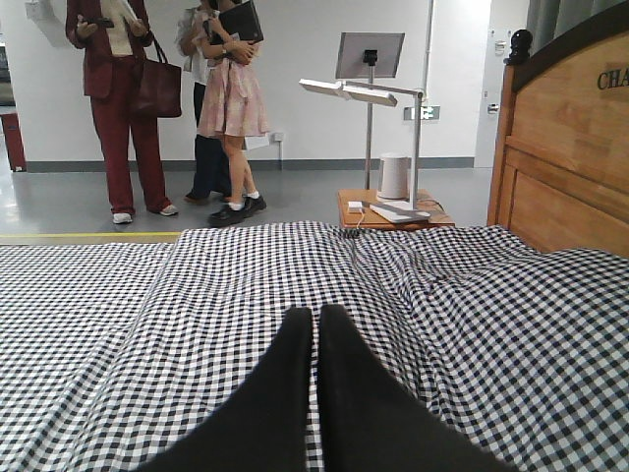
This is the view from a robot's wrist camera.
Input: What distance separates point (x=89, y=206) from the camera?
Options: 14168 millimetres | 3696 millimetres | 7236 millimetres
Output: 3696 millimetres
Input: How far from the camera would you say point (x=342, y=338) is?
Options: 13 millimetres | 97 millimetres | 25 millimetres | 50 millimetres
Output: 97 millimetres
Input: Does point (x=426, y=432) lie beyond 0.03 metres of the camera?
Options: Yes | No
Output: Yes
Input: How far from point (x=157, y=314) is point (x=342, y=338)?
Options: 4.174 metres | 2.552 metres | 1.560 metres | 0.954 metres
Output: 0.954 metres
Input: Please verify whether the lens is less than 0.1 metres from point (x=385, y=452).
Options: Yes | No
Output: Yes
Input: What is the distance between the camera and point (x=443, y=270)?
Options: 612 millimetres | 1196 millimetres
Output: 1196 millimetres
